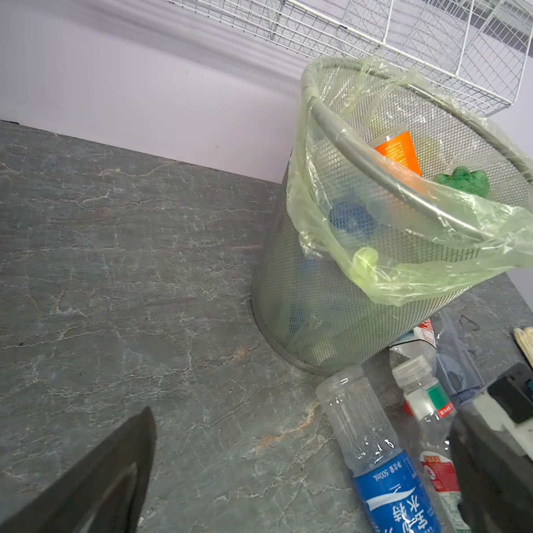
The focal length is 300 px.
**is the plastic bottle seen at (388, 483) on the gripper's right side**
yes

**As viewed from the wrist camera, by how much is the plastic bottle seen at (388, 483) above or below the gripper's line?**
down: 23.1 cm

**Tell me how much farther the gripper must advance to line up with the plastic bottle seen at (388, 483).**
11.3 cm

